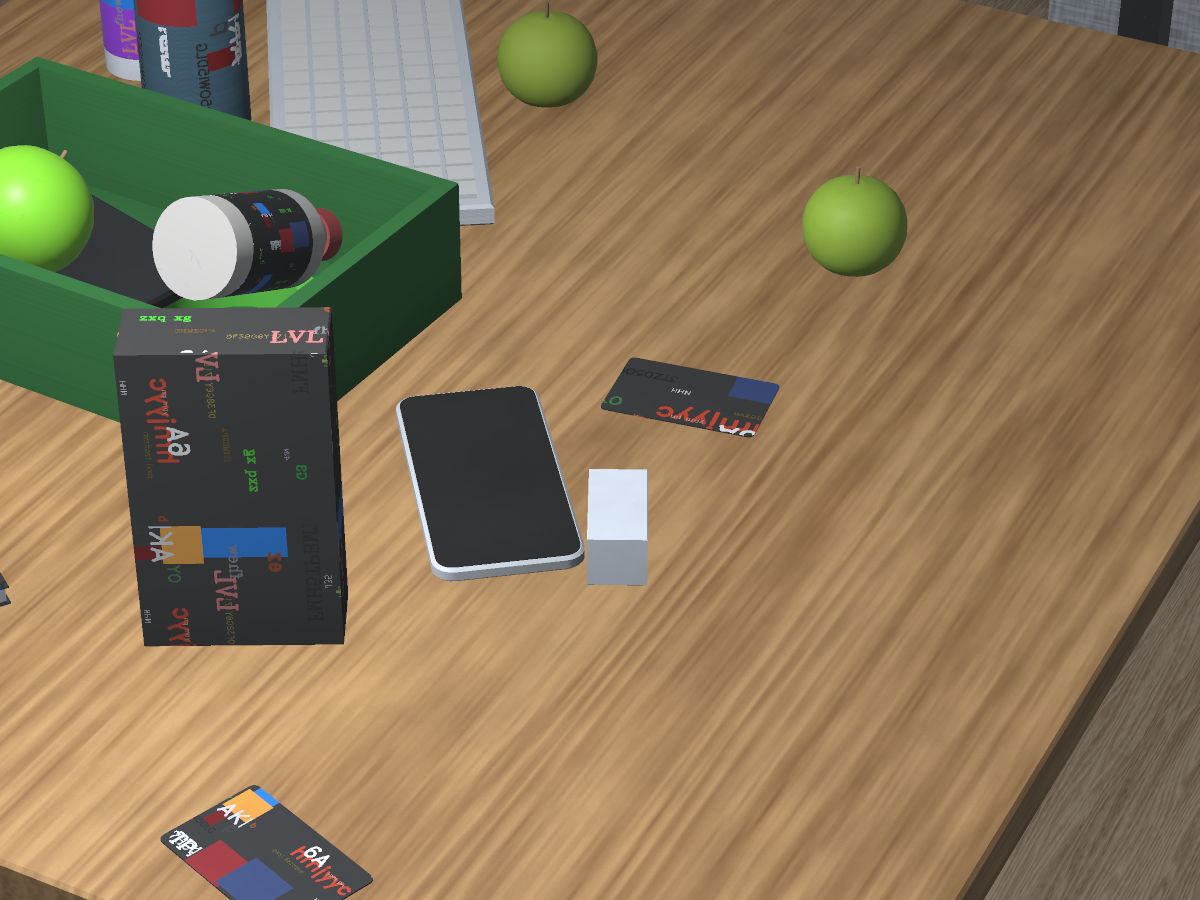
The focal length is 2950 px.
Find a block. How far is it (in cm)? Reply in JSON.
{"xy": [617, 527], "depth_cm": 145.0}
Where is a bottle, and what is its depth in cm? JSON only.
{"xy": [242, 243], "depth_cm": 155.5}
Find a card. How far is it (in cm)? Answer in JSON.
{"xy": [264, 852], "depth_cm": 129.6}
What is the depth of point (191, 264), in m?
1.56
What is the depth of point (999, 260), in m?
1.72
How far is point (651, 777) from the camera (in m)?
1.34
